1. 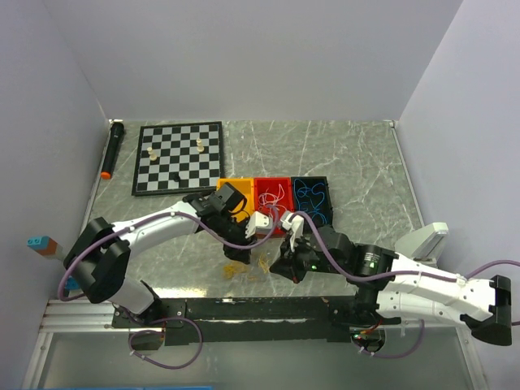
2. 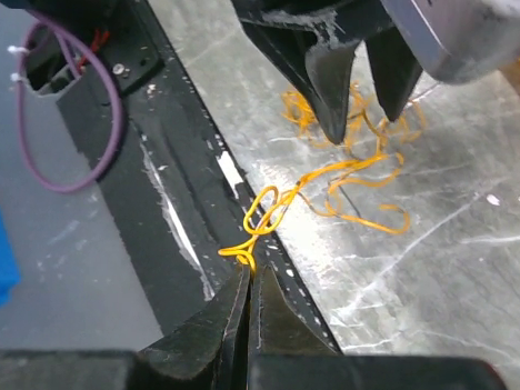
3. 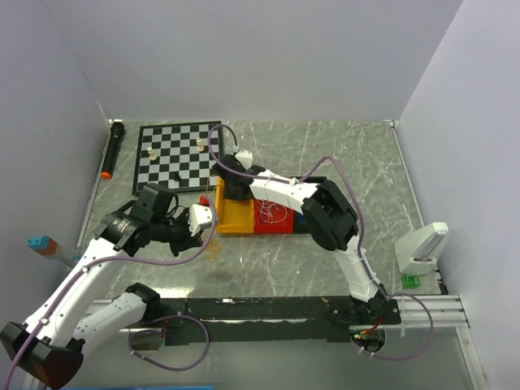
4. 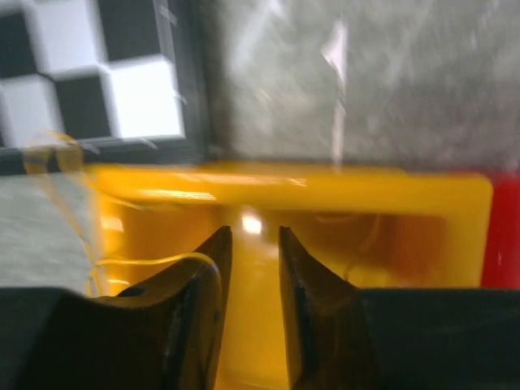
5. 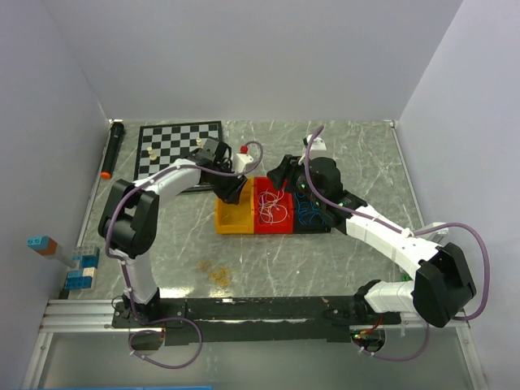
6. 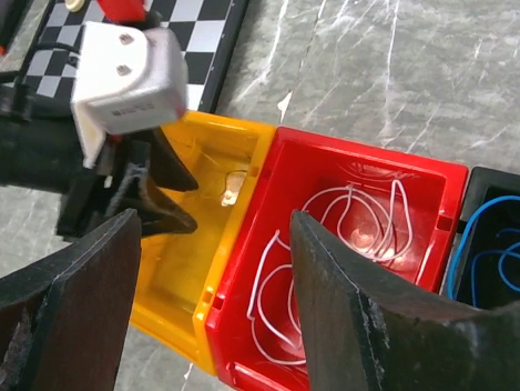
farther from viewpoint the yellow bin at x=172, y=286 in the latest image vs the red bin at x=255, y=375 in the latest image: The yellow bin.
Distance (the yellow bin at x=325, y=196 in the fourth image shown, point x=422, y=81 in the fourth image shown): 91mm.
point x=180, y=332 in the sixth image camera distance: 327mm.
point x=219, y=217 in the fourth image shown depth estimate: 183mm.
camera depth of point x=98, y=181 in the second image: 391mm.
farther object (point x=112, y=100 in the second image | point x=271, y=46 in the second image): Point x=112, y=100 in the second image.
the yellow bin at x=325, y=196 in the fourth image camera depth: 94mm.
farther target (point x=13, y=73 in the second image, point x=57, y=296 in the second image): Point x=13, y=73 in the second image.
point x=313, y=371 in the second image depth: 32mm.
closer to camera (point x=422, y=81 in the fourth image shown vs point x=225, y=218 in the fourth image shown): Point x=422, y=81 in the fourth image shown.
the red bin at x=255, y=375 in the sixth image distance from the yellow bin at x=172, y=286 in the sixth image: 126mm.
